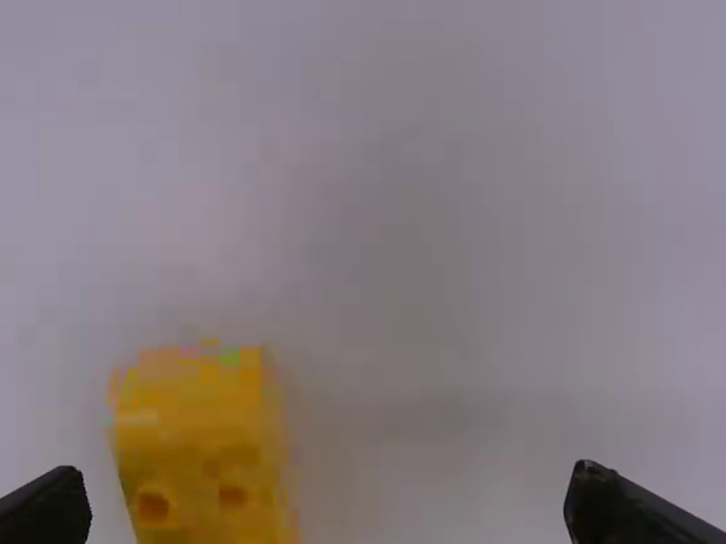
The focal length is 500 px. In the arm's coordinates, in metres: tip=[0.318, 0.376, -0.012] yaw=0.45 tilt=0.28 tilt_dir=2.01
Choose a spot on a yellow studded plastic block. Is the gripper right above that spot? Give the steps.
Yellow studded plastic block: pixel (195, 431)
Going straight down, the gripper lands at: (325, 441)
Gap right in the picture ≈ -0.024 m
Gap up in the picture ≈ 0.013 m
Picture right, in the arm's axes = (cos(yaw), sin(yaw)) = (cos(0.45), sin(0.45)) = (0.900, 0.435)
Picture up, in the arm's axes = (-sin(yaw), cos(yaw)) = (-0.435, 0.900)
Move = gap right · picture right + gap up · picture up = -0.024 · (0.900, 0.435) + 0.013 · (-0.435, 0.900) = (-0.027, 0.001) m
New position = tip + move = (0.318, 0.376) + (-0.027, 0.001) = (0.291, 0.377) m
Length of the move = √((-0.027)² + 0.001²) = 0.027 m
Lined up (within 0.02 m)? 0.027 ≥ 0.02, so no
